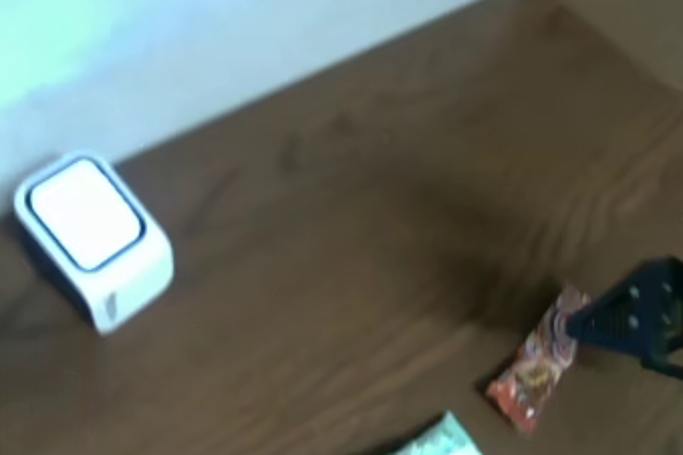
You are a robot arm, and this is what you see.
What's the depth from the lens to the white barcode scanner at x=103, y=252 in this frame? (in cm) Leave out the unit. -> 52.5
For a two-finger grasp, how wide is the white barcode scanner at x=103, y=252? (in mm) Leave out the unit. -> 93
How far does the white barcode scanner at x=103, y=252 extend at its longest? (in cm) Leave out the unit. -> 13.8
